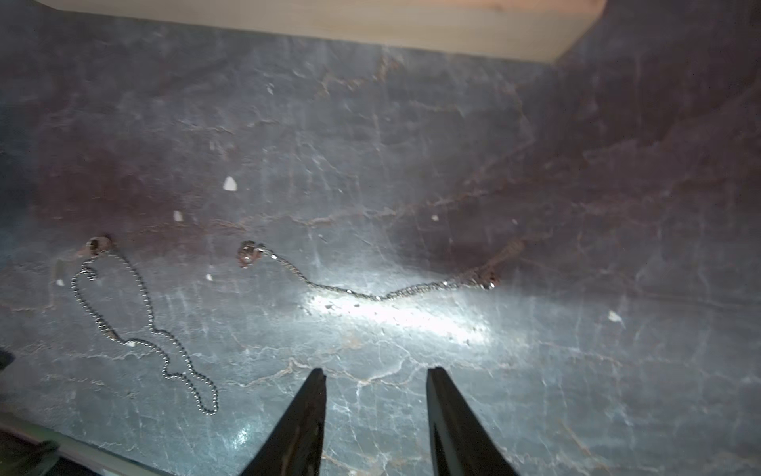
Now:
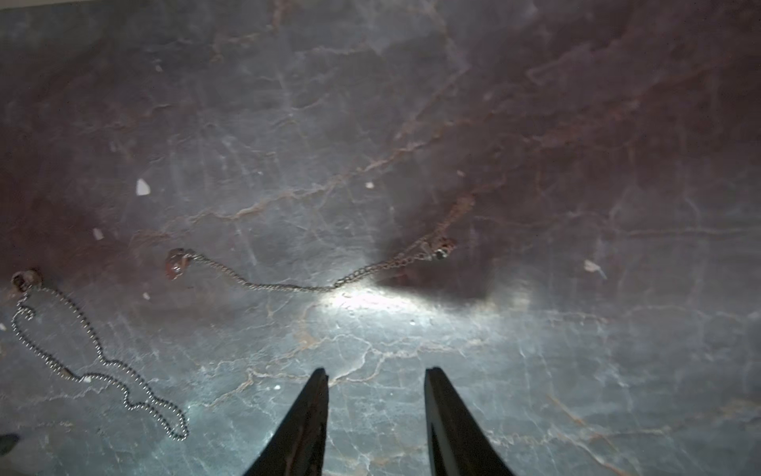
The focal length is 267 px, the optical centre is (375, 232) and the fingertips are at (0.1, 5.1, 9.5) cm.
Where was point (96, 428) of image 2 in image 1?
[127, 391]
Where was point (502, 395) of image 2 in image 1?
[520, 417]
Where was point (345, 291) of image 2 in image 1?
[395, 303]
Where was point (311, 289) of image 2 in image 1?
[364, 296]
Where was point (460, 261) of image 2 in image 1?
[503, 294]
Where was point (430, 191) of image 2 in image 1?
[486, 231]
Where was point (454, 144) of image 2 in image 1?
[513, 198]
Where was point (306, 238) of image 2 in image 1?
[370, 252]
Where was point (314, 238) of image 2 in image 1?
[377, 253]
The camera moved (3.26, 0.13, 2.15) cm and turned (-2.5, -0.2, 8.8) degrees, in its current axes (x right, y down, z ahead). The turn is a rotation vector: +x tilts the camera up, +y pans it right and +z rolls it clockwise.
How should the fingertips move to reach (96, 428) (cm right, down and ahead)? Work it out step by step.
In image 1: (127, 391)
Lens distortion: small
With the camera's turn undone = (127, 391) rotated by (2.5, 0.2, -8.8) degrees = (161, 410)
Disparity in x = 161 − 96 = 65 px
Pixels from centre = 161 − 375 = -214 px
Depth = (focal length × move right − pixels from centre × move ahead) ÷ disparity = (267 × 3.26 − (-214) × 2.15) ÷ 65 = (870.42 − (-460.1)) ÷ 65 = 1330.52 ÷ 65 = 20.5 cm
Right of the camera ≈ -21.5 cm
Down from the camera ≈ 14.0 cm
From the fingertips = (right, down, depth) − fingertips = (-21.5, 14.0, 20.5) − (0.1, 5.1, 9.5) = (-21.6, 8.9, 11.0) cm
Between the fingers? no
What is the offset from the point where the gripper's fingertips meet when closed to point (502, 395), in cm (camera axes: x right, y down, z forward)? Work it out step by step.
In image 1: (520, 417)
Lens distortion: small
With the camera's turn undone = (520, 417) rotated by (2.5, 0.2, -8.8) degrees = (542, 377)
Disparity in x = 542 − 502 = 40 px
Pixels from centre = 542 − 375 = 167 px
Depth = (focal length × move right − pixels from centre × move ahead) ÷ disparity = (267 × 3.26 − 167 × 2.15) ÷ 40 = (870.42 − 359.05) ÷ 40 = 511.37 ÷ 40 = 12.8 cm
Right of the camera ≈ 6.1 cm
Down from the camera ≈ 7.3 cm
From the fingertips = (right, down, depth) − fingertips = (6.1, 7.3, 12.8) − (0.1, 5.1, 9.5) = (6.0, 2.2, 3.3) cm
Between the fingers? no
